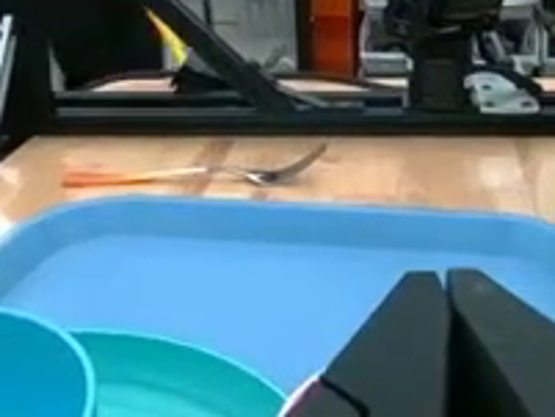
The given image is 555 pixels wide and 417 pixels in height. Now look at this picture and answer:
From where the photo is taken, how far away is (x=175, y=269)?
21.32 inches

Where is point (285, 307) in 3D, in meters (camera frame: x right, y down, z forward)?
(0.006, 0.053, 0.493)

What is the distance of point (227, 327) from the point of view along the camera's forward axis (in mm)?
479

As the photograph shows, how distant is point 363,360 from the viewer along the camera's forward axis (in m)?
0.08

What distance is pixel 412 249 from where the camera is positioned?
0.54 meters

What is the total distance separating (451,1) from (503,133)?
122mm

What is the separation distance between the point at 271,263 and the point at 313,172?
16.0 centimetres

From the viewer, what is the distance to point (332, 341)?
1.512ft

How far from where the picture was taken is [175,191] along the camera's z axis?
0.67 meters

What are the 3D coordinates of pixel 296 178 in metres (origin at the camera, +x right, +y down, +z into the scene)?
(0.016, -0.024, 0.676)

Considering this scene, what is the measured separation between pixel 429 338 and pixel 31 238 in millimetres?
498

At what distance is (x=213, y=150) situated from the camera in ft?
2.44

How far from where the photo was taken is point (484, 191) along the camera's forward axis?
24.92 inches

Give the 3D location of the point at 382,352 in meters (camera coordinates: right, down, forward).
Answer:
(0.010, 0.013, 0.081)

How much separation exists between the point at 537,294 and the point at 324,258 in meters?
0.13

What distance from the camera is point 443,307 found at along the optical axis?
0.09 meters
